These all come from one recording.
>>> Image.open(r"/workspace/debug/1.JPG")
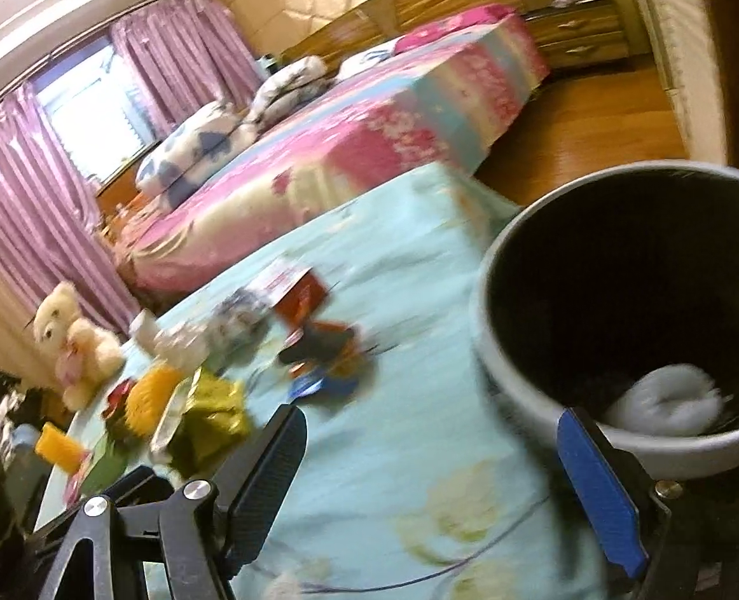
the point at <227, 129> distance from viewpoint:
160.8 cm
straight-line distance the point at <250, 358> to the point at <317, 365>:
11.0 cm
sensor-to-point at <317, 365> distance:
24.9 cm
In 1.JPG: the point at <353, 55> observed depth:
215.4 cm
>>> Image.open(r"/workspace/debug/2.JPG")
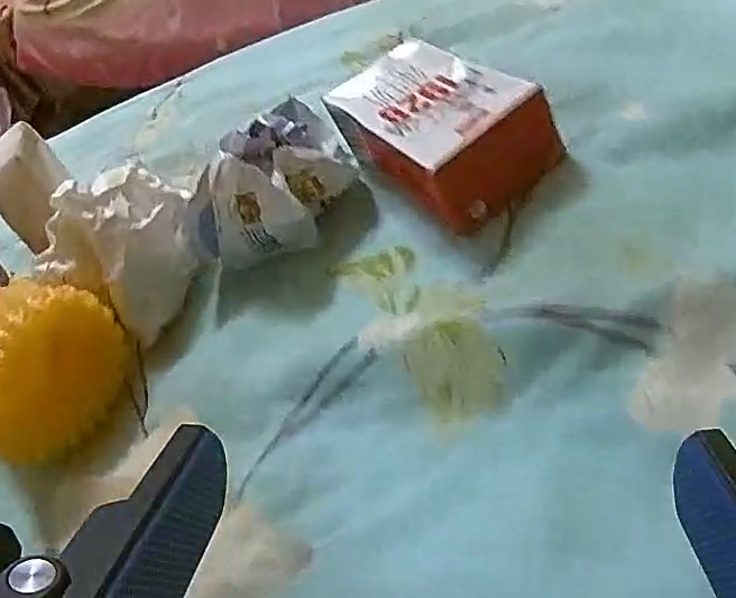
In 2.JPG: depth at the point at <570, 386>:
15.7 cm
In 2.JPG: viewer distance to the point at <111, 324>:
23.1 cm
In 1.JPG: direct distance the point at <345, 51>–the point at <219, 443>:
280.7 cm
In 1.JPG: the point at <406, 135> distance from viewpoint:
87.1 cm
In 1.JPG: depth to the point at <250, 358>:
33.2 cm
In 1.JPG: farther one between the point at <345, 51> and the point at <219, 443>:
the point at <345, 51>
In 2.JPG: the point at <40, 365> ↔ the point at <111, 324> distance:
2.9 cm
